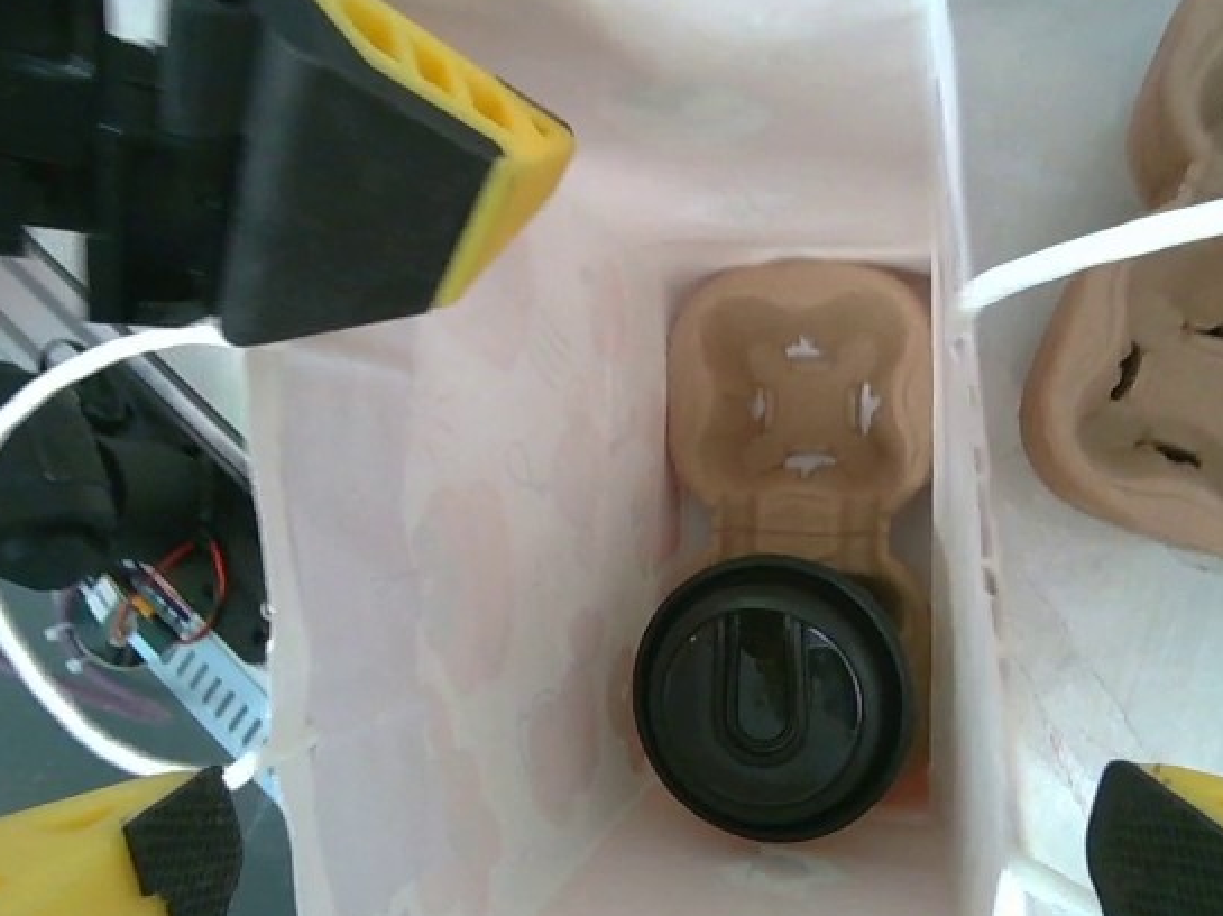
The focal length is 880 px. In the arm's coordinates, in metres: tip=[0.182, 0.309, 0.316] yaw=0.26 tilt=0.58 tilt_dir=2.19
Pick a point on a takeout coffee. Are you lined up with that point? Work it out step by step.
Takeout coffee: at (770, 697)
Where the gripper would land: (791, 643)
Offset right in the image ≈ -0.006 m
Offset up in the image ≈ -0.016 m
Image right, in the arm's axes = (cos(yaw), sin(yaw)) = (cos(0.26), sin(0.26)) = (0.966, 0.257)
Image up, in the arm's axes = (-sin(yaw), cos(yaw)) = (-0.257, 0.966)
Move = offset right × image right + offset up × image up = -0.006 × (0.966, 0.257) + (-0.016) × (-0.257, 0.966) = (-0.002, -0.017) m
New position = tip + move = (0.182, 0.309) + (-0.002, -0.017) = (0.180, 0.292) m
Distance to move = √((-0.002)² + (-0.017)²) = 0.017 m
Lined up (within 0.02 m)? 0.017 < 0.02, so yes
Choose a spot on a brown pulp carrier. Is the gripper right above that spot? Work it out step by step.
Brown pulp carrier: at (802, 378)
Where the gripper would land: (791, 643)
Offset right in the image ≈ 0.000 m
Offset up in the image ≈ 0.099 m
Image right, in the arm's axes = (cos(yaw), sin(yaw)) = (cos(0.26), sin(0.26)) = (0.966, 0.257)
Image up, in the arm's axes = (-sin(yaw), cos(yaw)) = (-0.257, 0.966)
Move = offset right × image right + offset up × image up = 0.000 × (0.966, 0.257) + 0.099 × (-0.257, 0.966) = (-0.025, 0.096) m
New position = tip + move = (0.182, 0.309) + (-0.025, 0.096) = (0.157, 0.405) m
Distance to move = √((-0.025)² + 0.096²) = 0.099 m
Lined up (within 0.02 m)? 0.099 ≥ 0.02, so no
